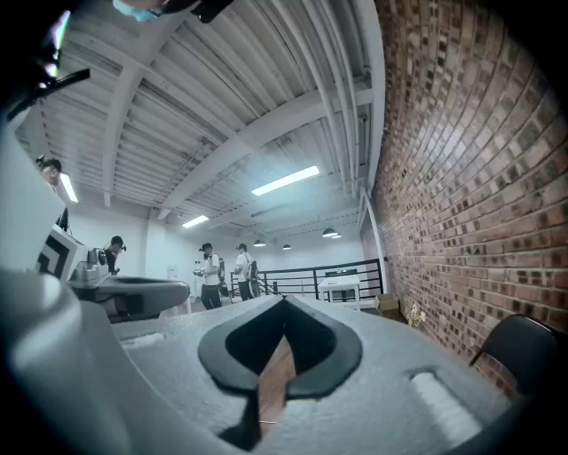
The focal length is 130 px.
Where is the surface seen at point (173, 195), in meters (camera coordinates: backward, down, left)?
(-2.567, -0.756, 2.628)

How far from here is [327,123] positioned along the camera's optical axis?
5.492ft

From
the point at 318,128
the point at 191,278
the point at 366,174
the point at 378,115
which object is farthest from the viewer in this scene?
the point at 191,278

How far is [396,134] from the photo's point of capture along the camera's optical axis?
2.962 ft

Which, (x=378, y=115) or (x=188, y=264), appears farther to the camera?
(x=188, y=264)

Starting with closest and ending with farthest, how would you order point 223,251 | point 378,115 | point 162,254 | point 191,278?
1. point 378,115
2. point 162,254
3. point 191,278
4. point 223,251

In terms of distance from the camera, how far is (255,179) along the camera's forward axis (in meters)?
2.894

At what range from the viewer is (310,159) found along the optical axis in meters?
2.435

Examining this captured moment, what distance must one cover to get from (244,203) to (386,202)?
11.846 ft

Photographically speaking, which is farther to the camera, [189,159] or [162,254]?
[162,254]

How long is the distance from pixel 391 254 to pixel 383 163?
59.87 inches

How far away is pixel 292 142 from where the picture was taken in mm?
2004

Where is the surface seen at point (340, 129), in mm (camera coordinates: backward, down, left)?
(-1753, -1557, -856)

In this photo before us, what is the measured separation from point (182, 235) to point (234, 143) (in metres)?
4.126

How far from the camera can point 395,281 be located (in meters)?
1.875

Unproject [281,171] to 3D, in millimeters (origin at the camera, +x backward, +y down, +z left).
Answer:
(-2745, -1202, 88)

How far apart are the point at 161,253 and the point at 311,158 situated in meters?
5.027

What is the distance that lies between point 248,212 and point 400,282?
3.892 meters

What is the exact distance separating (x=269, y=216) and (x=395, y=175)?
3.588 m

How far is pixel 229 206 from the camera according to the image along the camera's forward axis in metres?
4.060

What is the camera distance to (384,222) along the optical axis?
83.65 inches

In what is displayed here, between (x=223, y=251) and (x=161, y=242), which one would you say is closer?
(x=161, y=242)

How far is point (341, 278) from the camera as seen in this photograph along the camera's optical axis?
7.360 ft
